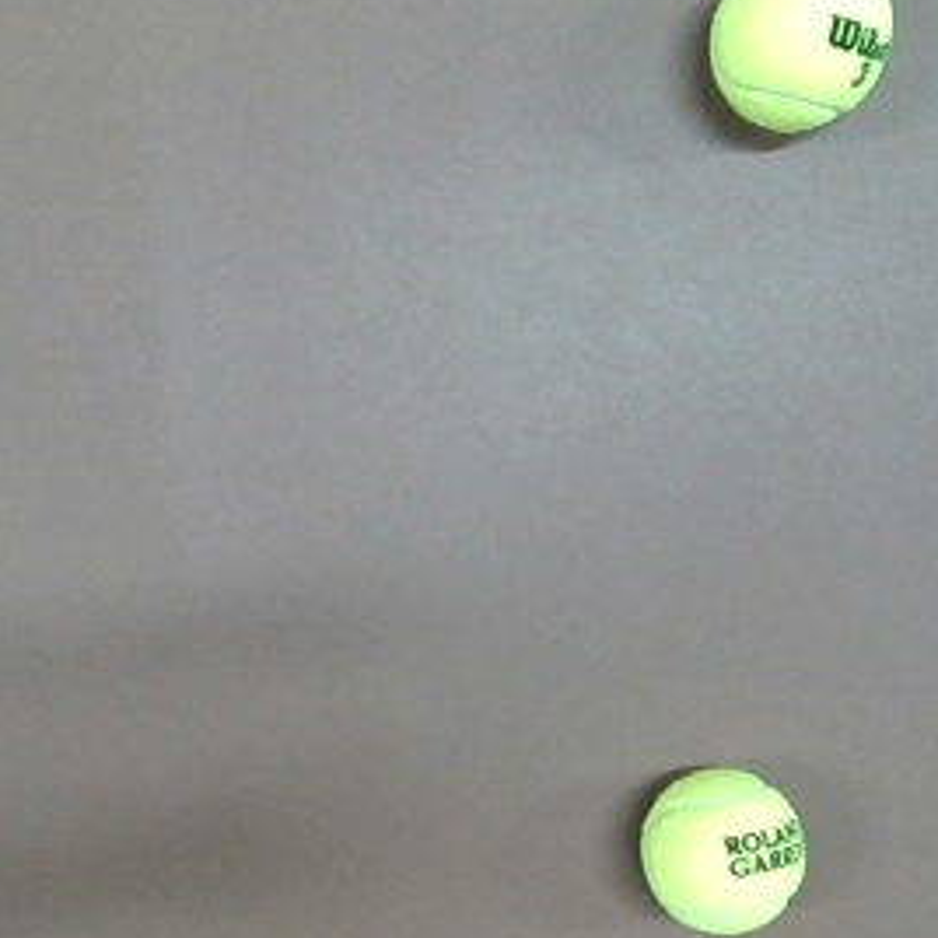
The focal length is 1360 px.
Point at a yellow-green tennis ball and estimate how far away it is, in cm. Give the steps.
Location: (803, 15)
Edges: (712, 35), (890, 35)
Size in pixels = 890 − 712 = 178 px
True size ≈ 6.4 cm
Distance = focal length × true size ÷ size in pixels = 1360 × 6.4 ÷ 178 = 48.9 cm
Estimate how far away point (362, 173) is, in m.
0.557
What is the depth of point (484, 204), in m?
0.558
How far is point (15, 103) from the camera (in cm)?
55.5
